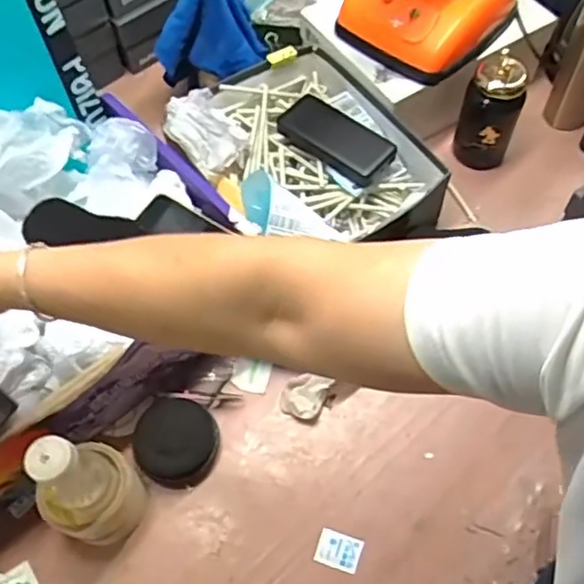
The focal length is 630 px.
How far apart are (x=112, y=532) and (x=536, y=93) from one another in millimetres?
872

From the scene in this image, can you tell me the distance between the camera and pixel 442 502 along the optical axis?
26.38 inches

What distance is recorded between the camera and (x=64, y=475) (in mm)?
546

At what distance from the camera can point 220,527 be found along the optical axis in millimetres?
682

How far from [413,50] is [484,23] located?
0.381ft

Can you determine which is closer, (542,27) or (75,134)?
(75,134)

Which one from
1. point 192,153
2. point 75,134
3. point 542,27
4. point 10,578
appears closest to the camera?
point 10,578

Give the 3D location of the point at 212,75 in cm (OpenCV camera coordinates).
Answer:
(-10.9, -30.0, 90.4)

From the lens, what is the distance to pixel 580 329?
240 mm

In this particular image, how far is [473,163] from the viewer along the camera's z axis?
904mm

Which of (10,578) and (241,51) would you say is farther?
(241,51)

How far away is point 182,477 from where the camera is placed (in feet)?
2.236

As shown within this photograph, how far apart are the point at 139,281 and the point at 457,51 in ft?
2.001

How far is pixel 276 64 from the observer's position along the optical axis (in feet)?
2.963

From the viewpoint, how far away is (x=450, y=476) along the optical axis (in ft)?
2.234

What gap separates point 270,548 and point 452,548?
192 mm

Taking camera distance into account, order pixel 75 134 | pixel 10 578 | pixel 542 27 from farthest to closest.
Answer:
1. pixel 542 27
2. pixel 75 134
3. pixel 10 578

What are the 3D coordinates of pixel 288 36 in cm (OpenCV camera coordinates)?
(-0.3, -38.9, 99.0)

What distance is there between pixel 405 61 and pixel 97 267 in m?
0.585

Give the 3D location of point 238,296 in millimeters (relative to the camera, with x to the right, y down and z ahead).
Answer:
(-32, 3, 382)

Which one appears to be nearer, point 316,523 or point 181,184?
point 316,523

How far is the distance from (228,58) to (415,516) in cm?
62.9

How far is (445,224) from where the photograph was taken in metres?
0.858
